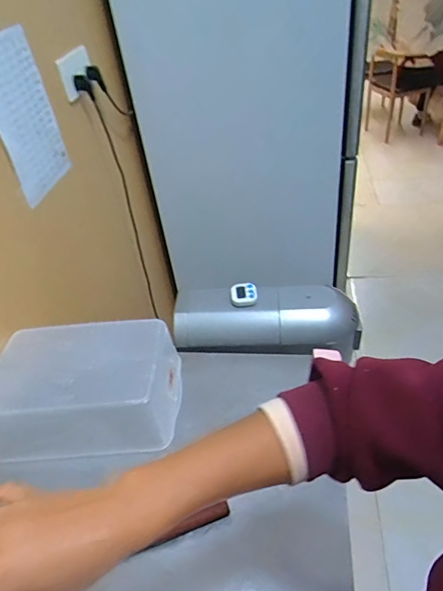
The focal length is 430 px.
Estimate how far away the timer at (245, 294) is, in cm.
104.9
